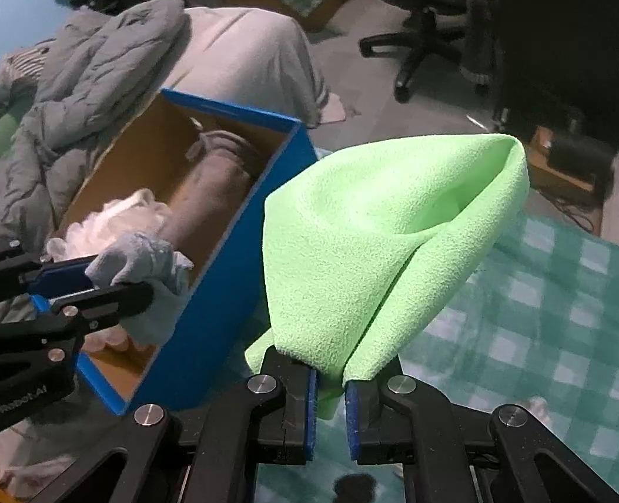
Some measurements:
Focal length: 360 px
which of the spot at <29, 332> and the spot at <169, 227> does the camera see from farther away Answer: the spot at <169, 227>
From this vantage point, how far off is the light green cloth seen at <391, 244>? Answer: approx. 0.091m
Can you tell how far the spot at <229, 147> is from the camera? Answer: approx. 0.353m
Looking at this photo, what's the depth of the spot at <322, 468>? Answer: approx. 0.279m
